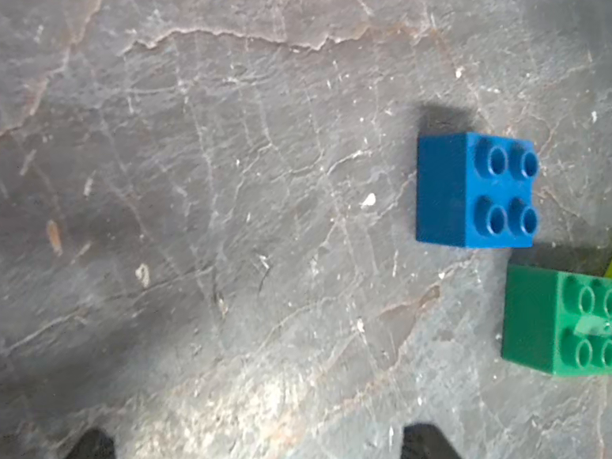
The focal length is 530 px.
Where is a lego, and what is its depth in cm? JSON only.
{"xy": [578, 320], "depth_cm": 18.0}
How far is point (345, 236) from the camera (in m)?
0.15
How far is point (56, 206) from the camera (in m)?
0.11
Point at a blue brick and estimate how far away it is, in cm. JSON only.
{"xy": [478, 172], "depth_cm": 15.6}
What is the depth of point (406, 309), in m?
0.17
